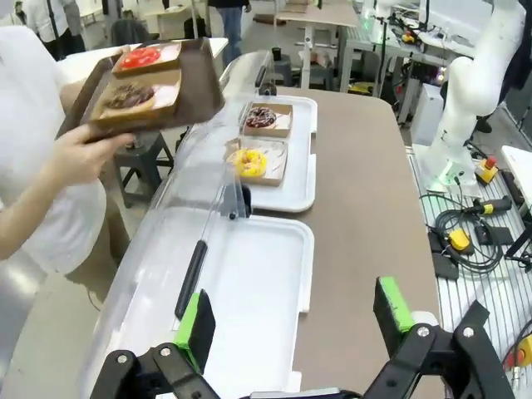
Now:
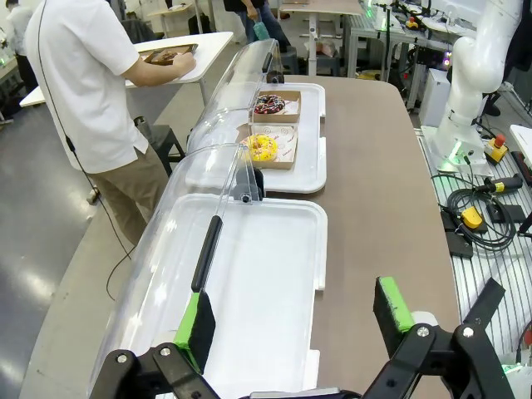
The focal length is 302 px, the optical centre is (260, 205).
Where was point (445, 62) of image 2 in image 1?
[439, 77]
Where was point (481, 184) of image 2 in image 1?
[470, 205]
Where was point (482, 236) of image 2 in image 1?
[469, 258]
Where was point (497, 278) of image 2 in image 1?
[482, 300]
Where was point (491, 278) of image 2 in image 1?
[476, 300]
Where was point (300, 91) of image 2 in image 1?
[292, 104]
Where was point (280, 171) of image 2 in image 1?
[268, 188]
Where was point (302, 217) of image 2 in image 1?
[288, 236]
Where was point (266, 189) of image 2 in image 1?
[253, 206]
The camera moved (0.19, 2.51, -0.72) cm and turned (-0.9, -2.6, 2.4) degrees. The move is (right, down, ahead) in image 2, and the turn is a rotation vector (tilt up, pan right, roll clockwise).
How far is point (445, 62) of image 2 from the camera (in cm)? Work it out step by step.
Same point in image 1: (439, 77)
Lens distortion: too large to triangulate
Depth by eye ≈ 184.2 cm
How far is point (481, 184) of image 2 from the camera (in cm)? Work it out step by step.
Same point in image 1: (470, 205)
Lens distortion: too large to triangulate
Depth by eye ≈ 78.7 cm
